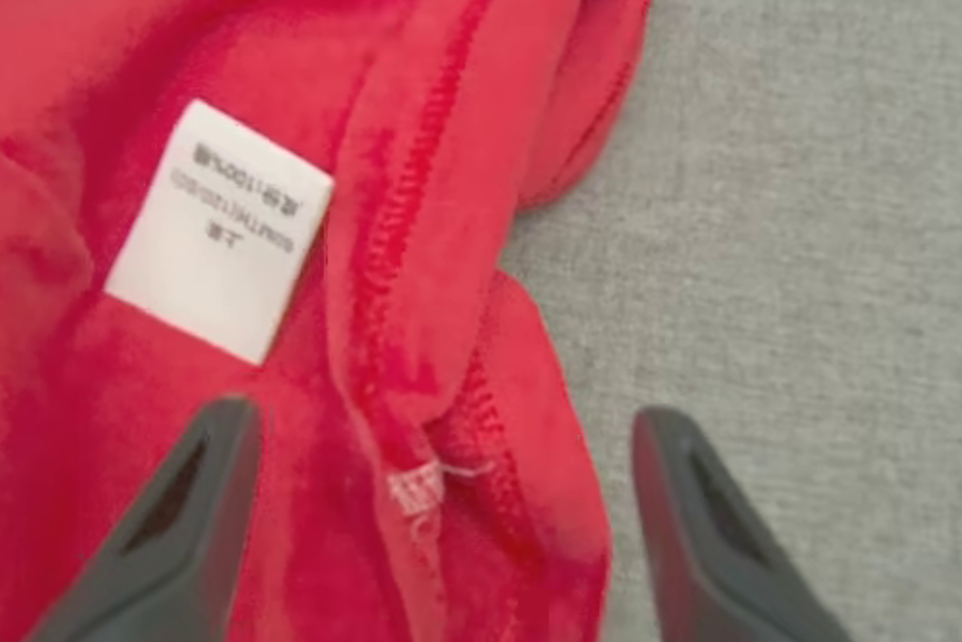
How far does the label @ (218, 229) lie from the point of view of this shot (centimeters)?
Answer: 13.9 centimeters
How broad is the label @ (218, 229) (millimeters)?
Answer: 25 millimeters
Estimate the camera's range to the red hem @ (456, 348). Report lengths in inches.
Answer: 5.3 inches
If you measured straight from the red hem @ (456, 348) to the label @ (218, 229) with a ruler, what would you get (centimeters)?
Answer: 3.9 centimeters
